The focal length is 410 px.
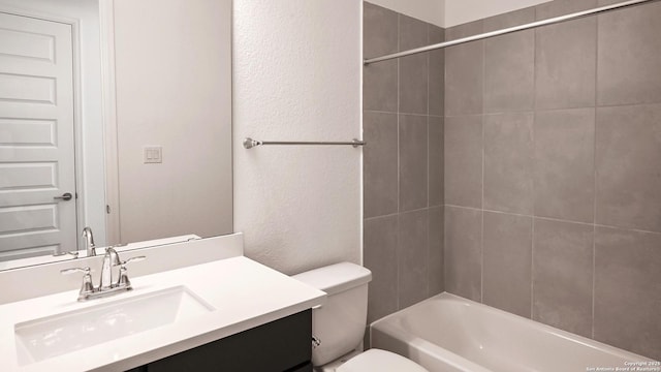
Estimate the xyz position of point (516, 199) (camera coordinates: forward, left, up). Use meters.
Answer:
(2.24, -1.01, -0.08)

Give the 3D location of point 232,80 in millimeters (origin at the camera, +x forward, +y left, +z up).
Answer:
(1603, 379, 411)

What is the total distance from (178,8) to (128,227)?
78cm

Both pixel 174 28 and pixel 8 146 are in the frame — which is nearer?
pixel 8 146

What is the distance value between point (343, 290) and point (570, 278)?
1.20 meters

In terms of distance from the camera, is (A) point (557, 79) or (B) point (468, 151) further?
(B) point (468, 151)

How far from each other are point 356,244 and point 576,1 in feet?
5.25

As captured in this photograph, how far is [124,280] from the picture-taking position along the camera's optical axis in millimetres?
1266

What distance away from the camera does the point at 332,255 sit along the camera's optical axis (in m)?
1.99

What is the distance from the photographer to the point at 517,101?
2.21 metres

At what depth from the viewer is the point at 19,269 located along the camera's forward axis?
1205 millimetres

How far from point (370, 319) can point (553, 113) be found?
1409 mm

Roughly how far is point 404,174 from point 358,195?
13.4 inches

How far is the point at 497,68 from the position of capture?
2.27m

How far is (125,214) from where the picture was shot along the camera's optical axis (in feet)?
4.51

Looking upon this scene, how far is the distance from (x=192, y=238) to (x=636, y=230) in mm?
1918

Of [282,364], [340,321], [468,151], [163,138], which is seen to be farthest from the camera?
[468,151]

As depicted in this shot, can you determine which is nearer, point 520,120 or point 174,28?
point 174,28

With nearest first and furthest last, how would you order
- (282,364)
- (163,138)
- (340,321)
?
(282,364) < (163,138) < (340,321)

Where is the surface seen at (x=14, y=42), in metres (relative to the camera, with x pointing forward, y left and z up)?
(1.15, 0.88, 0.40)

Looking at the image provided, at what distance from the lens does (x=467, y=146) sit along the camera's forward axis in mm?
2434

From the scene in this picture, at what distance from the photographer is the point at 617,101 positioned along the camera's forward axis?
1879 millimetres

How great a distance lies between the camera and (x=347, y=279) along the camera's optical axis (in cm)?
173
